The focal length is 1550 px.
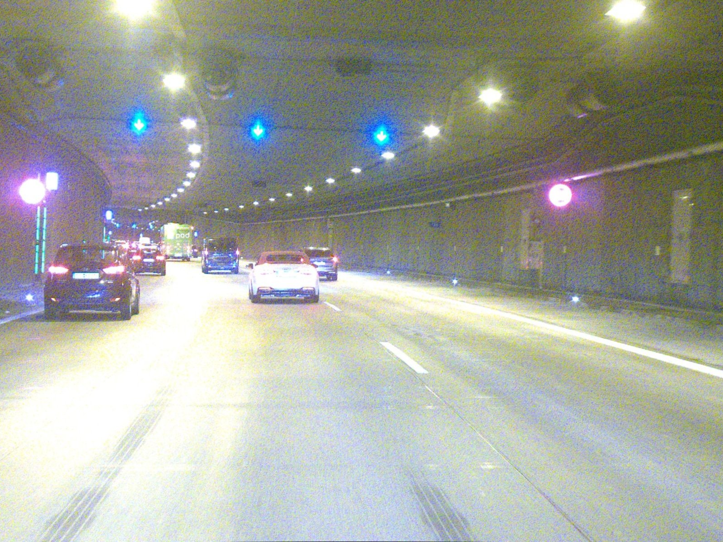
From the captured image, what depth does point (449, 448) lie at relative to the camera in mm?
11874

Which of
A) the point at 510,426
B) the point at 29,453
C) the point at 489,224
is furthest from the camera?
the point at 489,224

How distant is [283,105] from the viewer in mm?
42105

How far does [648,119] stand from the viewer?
37.2 m

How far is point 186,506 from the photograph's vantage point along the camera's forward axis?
29.8 feet

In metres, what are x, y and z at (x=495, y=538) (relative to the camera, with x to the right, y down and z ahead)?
(0.70, 1.40, 8.16)

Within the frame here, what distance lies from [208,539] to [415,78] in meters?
30.5

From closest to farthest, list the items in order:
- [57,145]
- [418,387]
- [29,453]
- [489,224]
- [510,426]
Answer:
[29,453] → [510,426] → [418,387] → [57,145] → [489,224]

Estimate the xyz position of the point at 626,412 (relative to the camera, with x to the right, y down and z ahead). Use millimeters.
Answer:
(2476, 1315, 14528)

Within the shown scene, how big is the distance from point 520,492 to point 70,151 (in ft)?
151

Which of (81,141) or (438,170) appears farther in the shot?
(438,170)

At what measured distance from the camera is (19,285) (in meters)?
42.6

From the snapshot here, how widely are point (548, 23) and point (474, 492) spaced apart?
49.0ft

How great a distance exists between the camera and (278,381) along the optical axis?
1733 centimetres

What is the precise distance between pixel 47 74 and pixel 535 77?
10.9 meters

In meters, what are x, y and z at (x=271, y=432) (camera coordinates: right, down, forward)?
(-0.74, 1.31, 12.72)

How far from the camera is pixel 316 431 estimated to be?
12.7 m

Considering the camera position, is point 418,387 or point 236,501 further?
point 418,387

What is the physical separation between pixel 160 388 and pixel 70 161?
3843cm

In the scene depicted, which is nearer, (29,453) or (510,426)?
(29,453)

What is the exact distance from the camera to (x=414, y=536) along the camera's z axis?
819cm

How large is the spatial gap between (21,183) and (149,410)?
28612mm

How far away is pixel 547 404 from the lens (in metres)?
15.0
